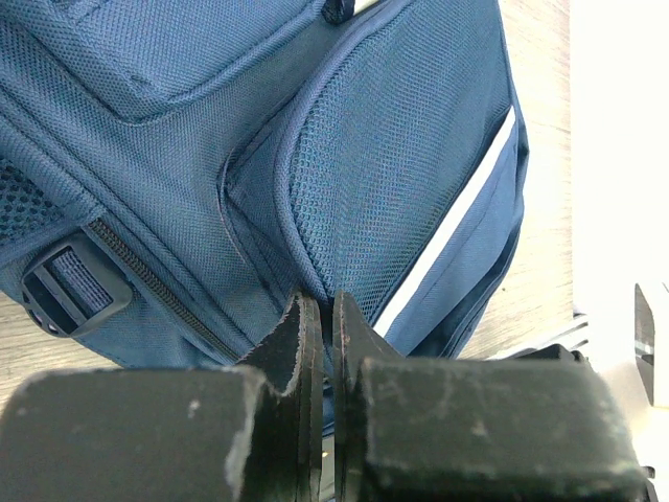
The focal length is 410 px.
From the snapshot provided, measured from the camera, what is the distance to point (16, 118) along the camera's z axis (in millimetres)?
109

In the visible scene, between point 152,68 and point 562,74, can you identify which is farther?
point 562,74

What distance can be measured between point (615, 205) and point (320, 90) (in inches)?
26.18

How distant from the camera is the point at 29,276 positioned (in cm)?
13.3

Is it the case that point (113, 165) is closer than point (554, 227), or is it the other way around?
point (113, 165)

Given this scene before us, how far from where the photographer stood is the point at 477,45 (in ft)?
0.726

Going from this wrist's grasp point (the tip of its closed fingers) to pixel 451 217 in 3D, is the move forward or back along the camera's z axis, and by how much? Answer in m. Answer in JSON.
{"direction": "forward", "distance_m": 0.062}

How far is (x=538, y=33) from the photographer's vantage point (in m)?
0.562

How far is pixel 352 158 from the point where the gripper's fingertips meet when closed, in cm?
5.6

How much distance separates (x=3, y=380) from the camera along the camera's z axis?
19.4cm

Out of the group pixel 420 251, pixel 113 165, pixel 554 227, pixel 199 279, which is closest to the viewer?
pixel 113 165

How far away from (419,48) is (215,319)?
0.146 meters

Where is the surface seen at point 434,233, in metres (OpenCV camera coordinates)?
(0.048, -0.010, 0.201)

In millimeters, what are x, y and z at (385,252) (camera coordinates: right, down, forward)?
(21, 0, 175)

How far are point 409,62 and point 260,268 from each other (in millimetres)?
111

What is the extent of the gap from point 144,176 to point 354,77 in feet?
0.274

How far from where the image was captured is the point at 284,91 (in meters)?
0.165

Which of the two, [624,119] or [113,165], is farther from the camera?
[624,119]

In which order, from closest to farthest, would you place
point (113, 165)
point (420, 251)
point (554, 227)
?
point (113, 165)
point (420, 251)
point (554, 227)

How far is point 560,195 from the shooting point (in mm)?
617

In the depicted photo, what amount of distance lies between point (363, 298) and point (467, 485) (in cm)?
13.5

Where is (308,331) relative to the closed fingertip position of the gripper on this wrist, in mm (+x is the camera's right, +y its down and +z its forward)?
(-3, 1, -46)

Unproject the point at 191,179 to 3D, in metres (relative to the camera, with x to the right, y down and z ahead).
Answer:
(-0.048, -0.025, 0.138)

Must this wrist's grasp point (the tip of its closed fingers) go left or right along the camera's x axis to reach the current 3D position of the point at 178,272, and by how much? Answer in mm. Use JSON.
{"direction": "left", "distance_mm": 49}

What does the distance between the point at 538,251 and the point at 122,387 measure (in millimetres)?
610

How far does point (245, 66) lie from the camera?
0.146m

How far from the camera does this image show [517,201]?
0.297 metres
